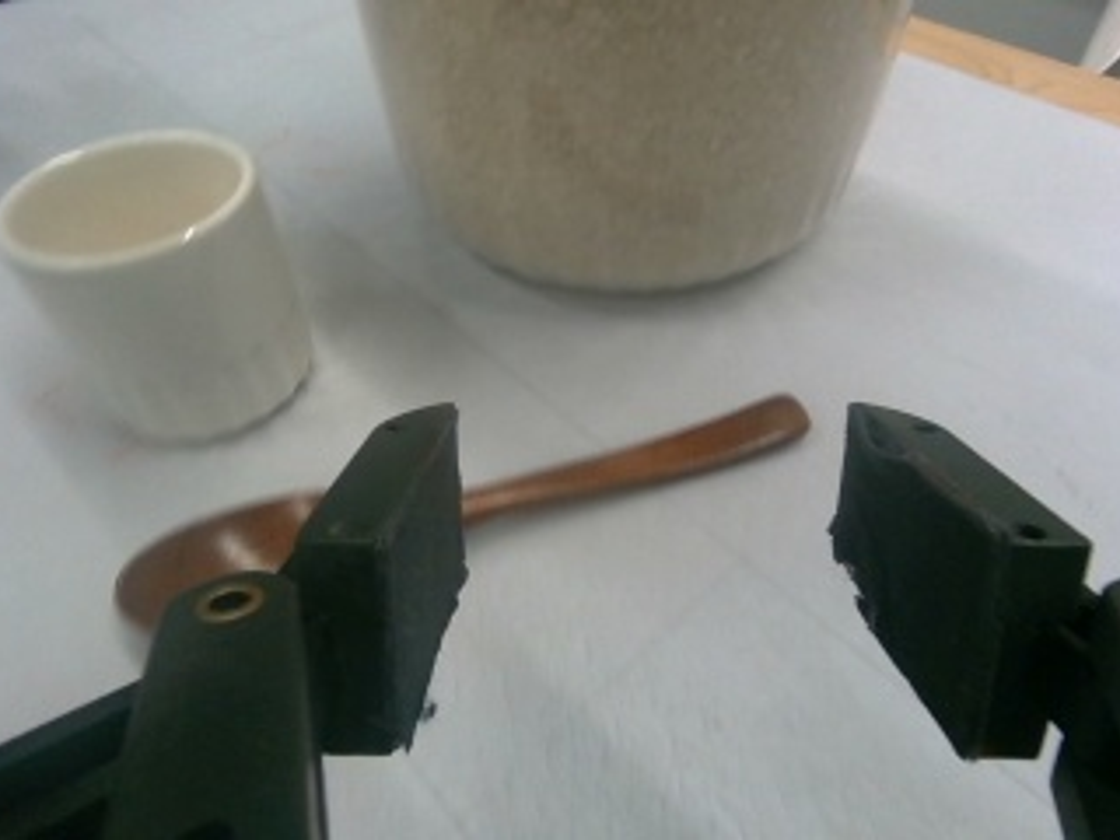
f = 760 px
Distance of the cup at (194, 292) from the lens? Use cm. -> 18.9 cm from the camera.
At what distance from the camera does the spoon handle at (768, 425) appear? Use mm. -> Looks like 223 mm.
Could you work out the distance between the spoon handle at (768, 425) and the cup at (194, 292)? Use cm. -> Approximately 15.8 cm.
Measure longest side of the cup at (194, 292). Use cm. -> Somewhere around 8.6 cm.
